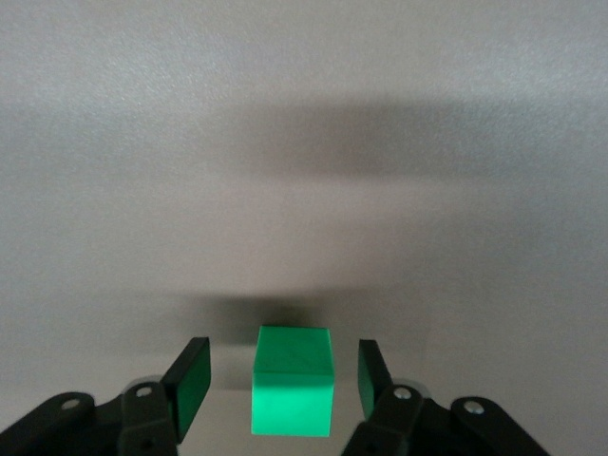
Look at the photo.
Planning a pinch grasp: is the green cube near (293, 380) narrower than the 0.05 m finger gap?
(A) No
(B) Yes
B
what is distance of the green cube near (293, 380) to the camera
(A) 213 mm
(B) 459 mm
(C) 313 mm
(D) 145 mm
D
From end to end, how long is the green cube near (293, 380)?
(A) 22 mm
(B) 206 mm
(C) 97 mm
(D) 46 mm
D
